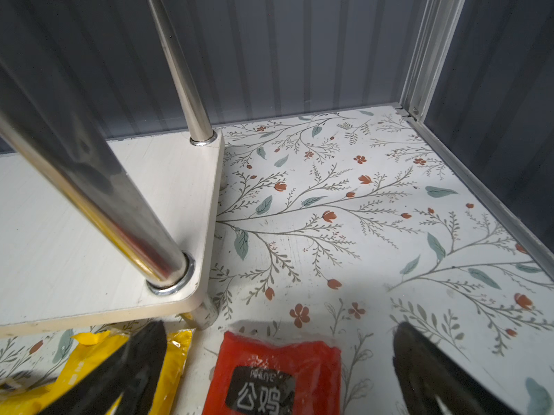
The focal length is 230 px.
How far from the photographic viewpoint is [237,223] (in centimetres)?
26.2

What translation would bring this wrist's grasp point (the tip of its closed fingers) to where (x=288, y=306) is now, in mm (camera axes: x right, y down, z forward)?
(10, 30, 102)

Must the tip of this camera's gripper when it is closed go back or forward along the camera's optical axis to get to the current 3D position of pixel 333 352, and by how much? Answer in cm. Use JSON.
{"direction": "forward", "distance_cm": 5.3}

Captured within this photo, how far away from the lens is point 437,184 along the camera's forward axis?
0.895 ft

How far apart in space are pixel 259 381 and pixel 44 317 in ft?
0.441

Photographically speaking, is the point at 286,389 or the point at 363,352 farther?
the point at 363,352

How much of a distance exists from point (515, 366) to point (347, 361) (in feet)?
0.361

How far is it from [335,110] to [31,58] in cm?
44.6

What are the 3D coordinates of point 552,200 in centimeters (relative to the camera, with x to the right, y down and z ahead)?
(29.1, -0.7, 24.2)

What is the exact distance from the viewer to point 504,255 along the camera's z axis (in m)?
0.207

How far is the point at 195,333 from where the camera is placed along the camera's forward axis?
19.1 centimetres

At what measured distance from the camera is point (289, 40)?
0.370 metres

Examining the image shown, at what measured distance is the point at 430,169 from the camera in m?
0.292

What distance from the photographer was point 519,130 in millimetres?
261

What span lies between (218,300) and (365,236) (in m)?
0.152

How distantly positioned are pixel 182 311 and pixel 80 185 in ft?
0.307

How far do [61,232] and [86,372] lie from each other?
10.0cm

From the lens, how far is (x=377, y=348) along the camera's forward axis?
0.563 ft

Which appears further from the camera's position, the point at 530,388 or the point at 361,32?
the point at 361,32

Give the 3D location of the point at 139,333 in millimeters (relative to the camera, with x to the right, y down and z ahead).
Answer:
(-48, 41, 82)

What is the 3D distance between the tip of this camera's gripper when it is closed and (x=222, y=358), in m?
0.088

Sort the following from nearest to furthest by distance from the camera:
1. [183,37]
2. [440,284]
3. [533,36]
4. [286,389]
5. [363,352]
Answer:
1. [286,389]
2. [363,352]
3. [440,284]
4. [533,36]
5. [183,37]

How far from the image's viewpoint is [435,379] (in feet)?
0.241

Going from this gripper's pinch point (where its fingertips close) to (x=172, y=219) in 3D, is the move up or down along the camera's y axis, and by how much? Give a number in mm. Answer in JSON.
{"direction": "up", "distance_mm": 40}

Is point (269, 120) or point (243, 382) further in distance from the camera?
point (269, 120)

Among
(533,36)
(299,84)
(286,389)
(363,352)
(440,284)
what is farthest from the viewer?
(299,84)

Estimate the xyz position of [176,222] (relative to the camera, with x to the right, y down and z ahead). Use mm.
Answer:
(-78, 10, 182)
